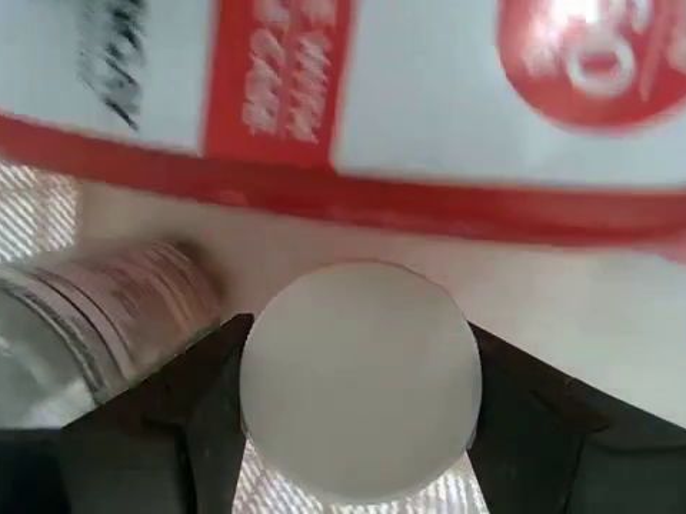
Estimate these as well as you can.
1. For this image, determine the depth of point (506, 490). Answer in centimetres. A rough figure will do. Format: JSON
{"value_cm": 8}
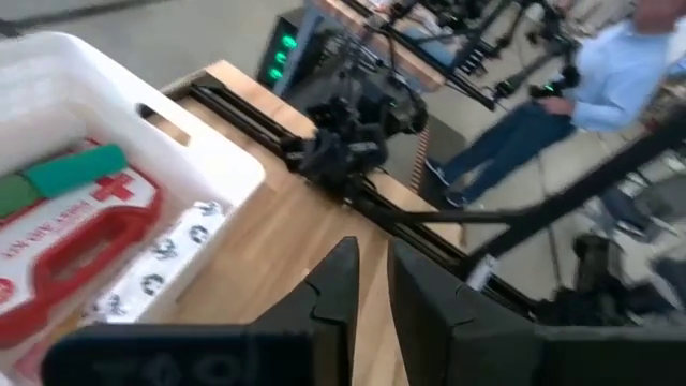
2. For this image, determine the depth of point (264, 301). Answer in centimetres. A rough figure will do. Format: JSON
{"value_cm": 55}
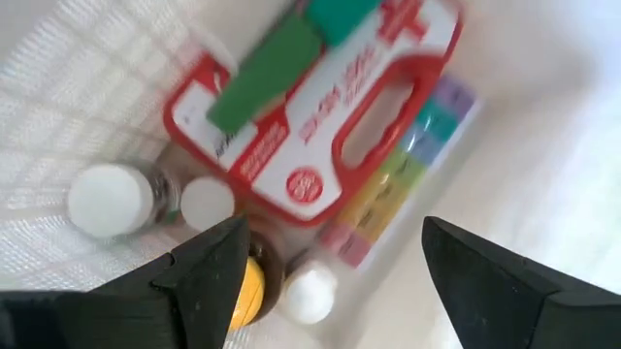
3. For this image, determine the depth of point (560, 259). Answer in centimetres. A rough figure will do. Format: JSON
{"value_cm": 18}
